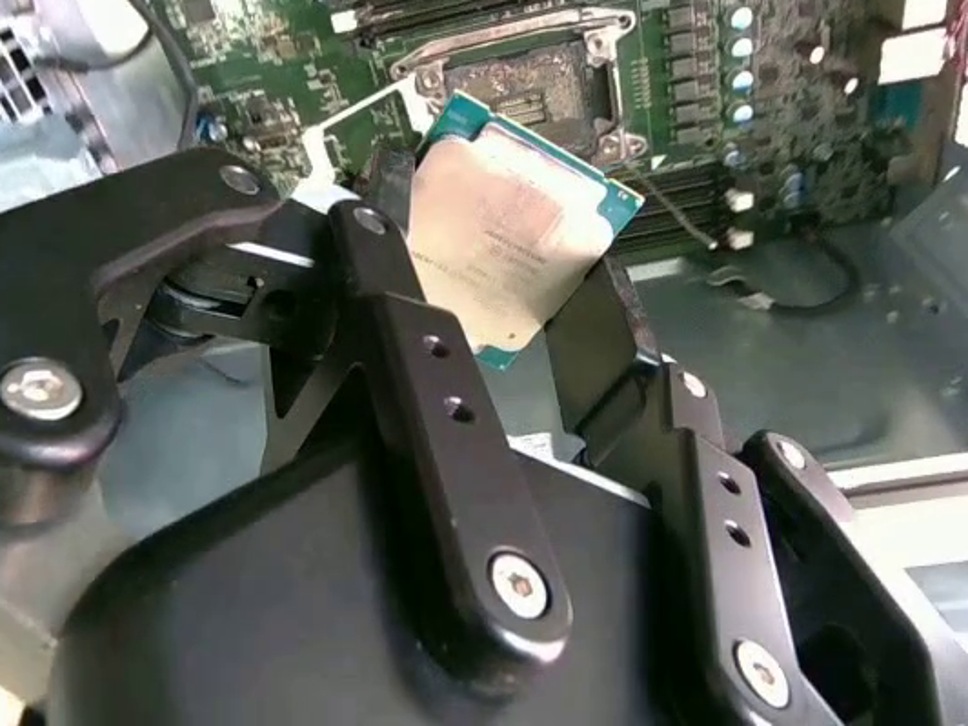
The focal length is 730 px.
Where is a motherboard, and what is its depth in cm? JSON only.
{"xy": [717, 24], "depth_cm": 29.3}
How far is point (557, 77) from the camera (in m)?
0.304
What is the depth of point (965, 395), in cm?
23.9
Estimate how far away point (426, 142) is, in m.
0.139
